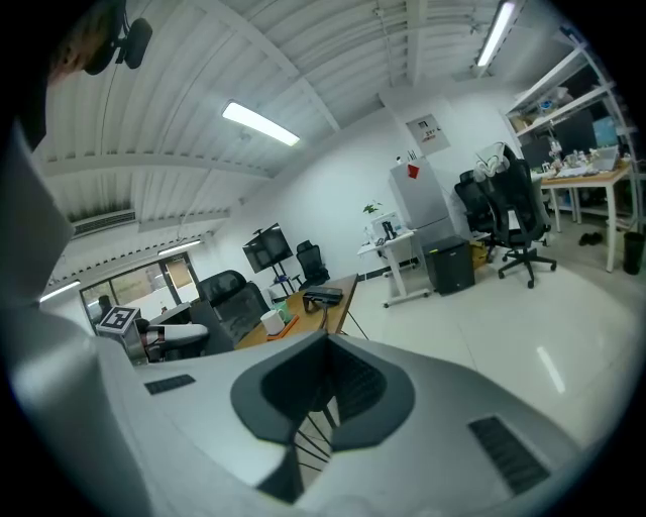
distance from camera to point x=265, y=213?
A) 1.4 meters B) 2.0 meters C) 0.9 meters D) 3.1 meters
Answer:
D
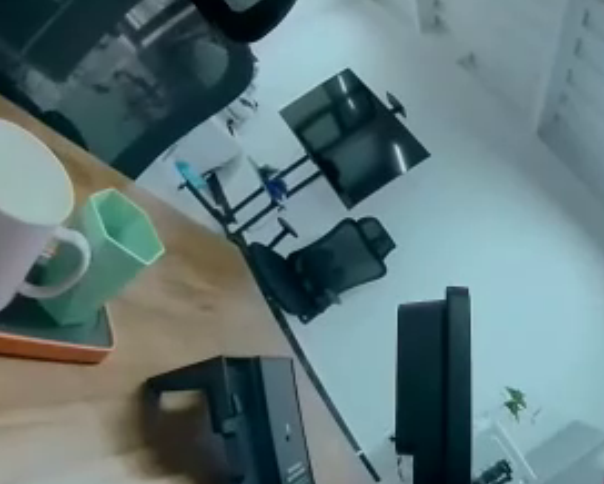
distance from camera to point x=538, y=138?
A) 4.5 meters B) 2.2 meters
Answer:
B
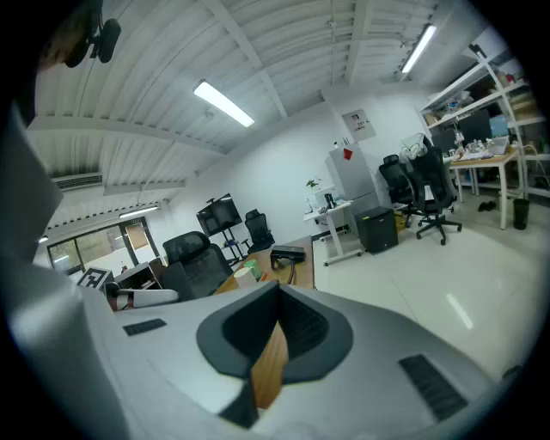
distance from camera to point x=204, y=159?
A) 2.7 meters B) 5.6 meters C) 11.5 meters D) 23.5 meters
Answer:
A
